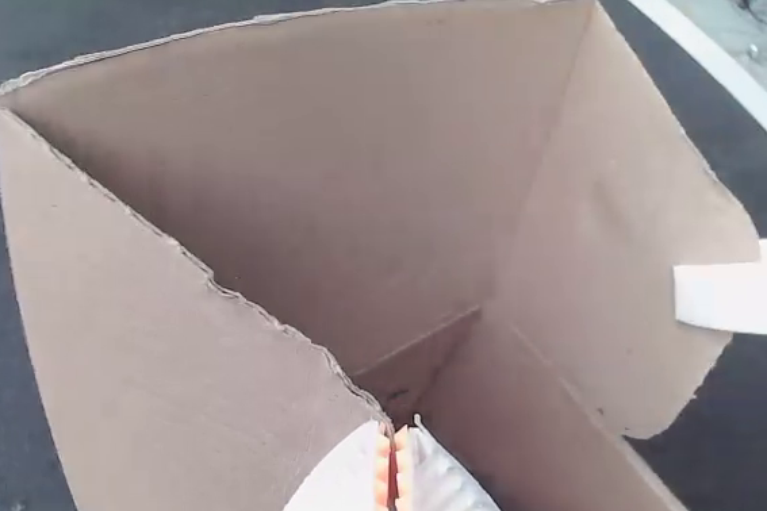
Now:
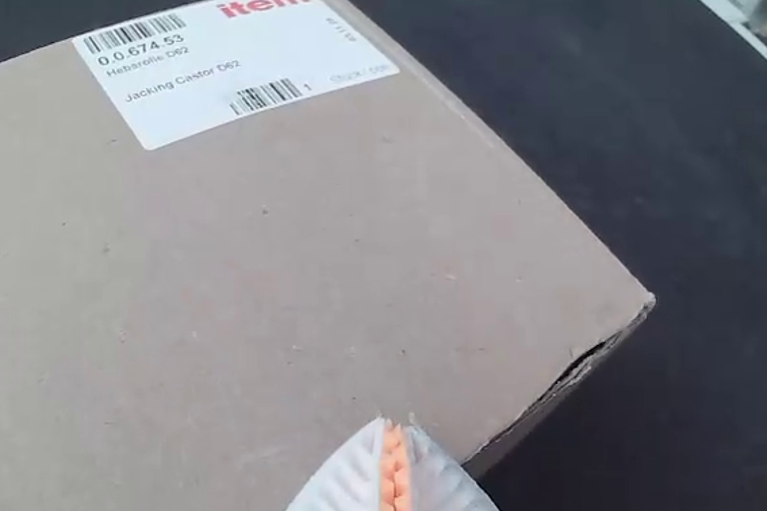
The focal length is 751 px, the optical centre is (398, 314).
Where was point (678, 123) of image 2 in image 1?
out of view
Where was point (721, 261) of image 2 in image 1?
out of view
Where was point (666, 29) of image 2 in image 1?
out of view
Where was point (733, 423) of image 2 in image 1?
out of view
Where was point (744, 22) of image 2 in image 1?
out of view
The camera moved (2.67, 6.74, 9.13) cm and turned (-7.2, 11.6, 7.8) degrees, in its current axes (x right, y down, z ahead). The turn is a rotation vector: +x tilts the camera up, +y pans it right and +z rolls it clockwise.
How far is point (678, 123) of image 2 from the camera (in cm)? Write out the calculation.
Same point in image 1: out of view, so can't triangulate
Estimated depth ≈ 39.5 cm
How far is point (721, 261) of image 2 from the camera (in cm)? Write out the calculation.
Same point in image 1: out of view, so can't triangulate
Estimated depth ≈ 33.2 cm
